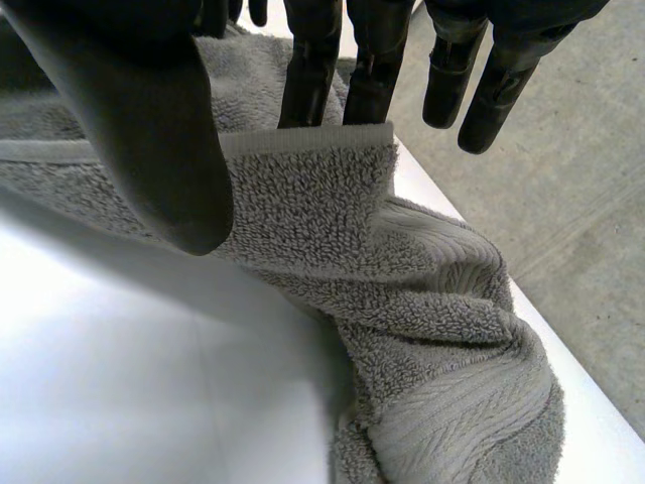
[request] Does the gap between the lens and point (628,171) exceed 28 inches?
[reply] No
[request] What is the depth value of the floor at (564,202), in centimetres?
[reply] The depth is 57.9 centimetres.
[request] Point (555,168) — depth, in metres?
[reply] That's 0.594 metres.
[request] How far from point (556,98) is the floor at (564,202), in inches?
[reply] My estimate is 6.6 inches.
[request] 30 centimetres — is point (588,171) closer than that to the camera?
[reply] No
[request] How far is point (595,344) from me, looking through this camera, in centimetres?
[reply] The depth is 52.1 centimetres.
